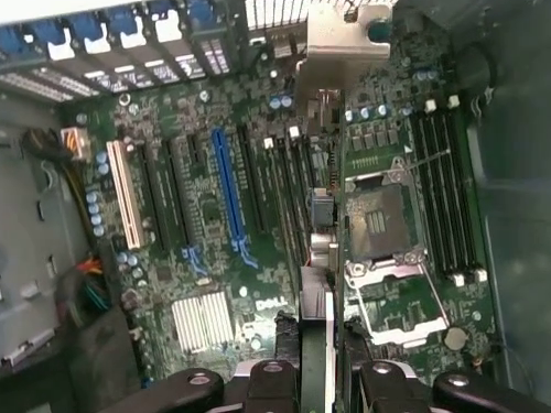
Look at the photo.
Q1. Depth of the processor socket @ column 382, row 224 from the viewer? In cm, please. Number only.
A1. 36.5

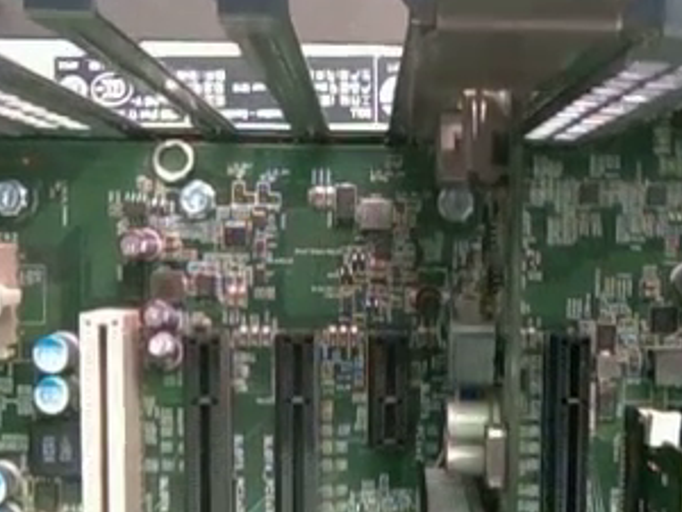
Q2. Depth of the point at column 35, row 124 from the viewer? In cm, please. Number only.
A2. 18.7

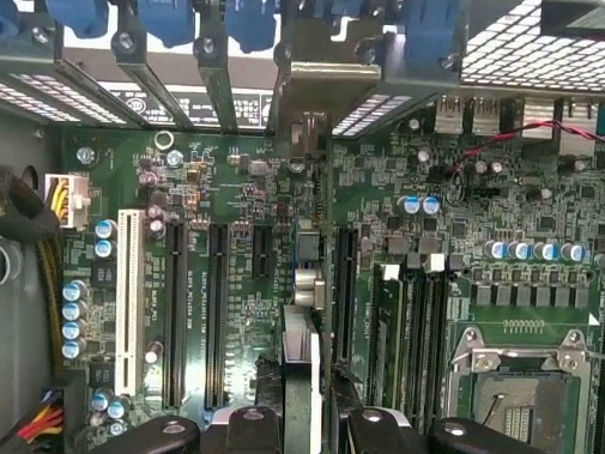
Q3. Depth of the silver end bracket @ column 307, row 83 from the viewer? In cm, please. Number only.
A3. 12.4

